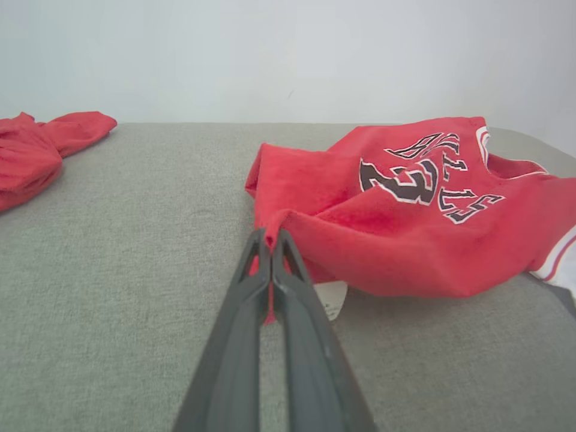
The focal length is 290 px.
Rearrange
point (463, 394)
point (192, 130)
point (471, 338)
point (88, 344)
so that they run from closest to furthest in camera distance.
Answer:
point (88, 344)
point (463, 394)
point (471, 338)
point (192, 130)

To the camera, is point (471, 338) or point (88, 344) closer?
point (88, 344)

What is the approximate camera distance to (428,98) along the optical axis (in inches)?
29.89

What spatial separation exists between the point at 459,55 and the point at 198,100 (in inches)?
24.13

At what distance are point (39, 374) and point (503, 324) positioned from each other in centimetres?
29.8

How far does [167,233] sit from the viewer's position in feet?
0.723

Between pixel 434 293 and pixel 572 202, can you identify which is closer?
pixel 434 293

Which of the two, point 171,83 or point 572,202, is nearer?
point 572,202

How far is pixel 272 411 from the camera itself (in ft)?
0.487

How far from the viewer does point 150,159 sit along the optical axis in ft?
1.001

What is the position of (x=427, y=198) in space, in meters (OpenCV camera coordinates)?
(0.120, -0.015, 0.263)

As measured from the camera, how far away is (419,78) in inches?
28.36

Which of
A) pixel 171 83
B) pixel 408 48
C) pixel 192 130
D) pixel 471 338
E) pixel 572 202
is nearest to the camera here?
pixel 471 338

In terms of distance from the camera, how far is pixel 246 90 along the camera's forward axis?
610 mm

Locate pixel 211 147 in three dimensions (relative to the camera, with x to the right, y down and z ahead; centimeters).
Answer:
(-9.2, -8.2, 34.7)

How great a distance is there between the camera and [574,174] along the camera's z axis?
17.43 inches

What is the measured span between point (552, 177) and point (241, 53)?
1.713 feet

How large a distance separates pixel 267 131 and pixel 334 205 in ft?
0.764

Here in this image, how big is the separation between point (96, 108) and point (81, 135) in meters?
0.290

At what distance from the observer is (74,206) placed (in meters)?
0.229

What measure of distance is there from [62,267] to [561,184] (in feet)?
1.447

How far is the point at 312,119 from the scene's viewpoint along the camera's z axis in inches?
27.17

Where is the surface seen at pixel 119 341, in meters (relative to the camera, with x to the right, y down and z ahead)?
(-0.098, 0.073, 0.157)
